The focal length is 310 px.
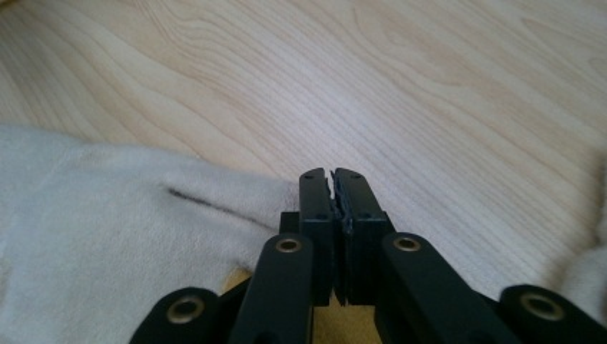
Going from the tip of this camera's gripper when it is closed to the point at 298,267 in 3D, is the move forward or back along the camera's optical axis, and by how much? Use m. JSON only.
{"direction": "back", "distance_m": 0.050}

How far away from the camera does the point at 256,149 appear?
14.7cm

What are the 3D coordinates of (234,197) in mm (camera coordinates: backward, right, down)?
(-115, -25, 9)

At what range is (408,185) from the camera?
0.445 ft

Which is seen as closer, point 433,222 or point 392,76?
point 433,222

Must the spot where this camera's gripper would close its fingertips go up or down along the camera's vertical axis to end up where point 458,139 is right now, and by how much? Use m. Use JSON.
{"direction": "up", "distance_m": 0.021}

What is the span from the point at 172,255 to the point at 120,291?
0.056 ft

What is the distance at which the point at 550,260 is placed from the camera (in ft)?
0.395

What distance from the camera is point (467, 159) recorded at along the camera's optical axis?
0.457 ft

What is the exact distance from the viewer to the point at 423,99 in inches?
6.05

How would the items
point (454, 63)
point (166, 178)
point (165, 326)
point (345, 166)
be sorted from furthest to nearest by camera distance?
point (454, 63), point (345, 166), point (166, 178), point (165, 326)

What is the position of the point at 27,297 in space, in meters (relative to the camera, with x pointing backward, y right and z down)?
(-0.110, -0.097, 0.045)

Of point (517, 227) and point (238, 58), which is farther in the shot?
point (238, 58)

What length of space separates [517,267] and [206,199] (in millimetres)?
122

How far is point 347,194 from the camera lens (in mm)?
86

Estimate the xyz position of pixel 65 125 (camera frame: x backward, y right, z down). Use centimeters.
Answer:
(-16.0, -12.3, -2.4)

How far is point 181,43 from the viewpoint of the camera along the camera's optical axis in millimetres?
179

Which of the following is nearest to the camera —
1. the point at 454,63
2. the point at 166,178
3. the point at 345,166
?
the point at 166,178

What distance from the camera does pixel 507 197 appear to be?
0.131 metres

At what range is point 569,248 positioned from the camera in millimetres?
122

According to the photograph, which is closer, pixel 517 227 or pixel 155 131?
pixel 517 227

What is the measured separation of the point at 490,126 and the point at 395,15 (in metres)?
0.084

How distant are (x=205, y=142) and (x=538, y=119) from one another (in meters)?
0.159

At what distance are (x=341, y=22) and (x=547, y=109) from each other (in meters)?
0.115

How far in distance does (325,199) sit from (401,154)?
0.070 m

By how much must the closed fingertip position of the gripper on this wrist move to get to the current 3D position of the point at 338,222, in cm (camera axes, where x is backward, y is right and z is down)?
(3.1, 0.0, 0.7)

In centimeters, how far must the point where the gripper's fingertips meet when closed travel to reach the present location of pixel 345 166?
3.2
